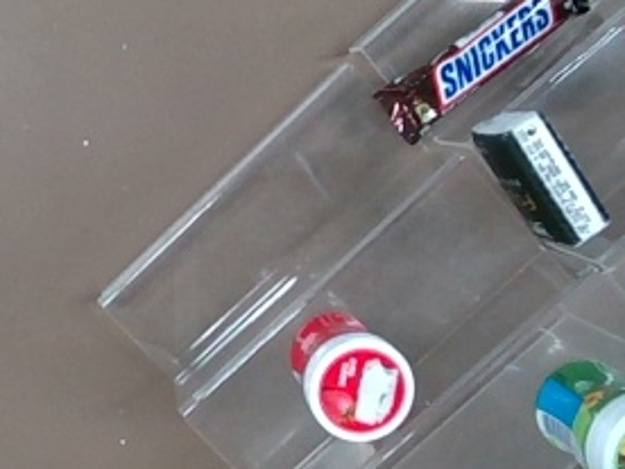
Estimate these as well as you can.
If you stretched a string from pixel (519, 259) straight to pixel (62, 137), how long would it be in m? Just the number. 0.313
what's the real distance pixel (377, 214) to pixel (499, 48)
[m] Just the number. 0.132
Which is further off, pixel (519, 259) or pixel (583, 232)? pixel (519, 259)
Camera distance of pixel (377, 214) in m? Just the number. 0.605
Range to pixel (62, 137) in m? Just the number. 0.573
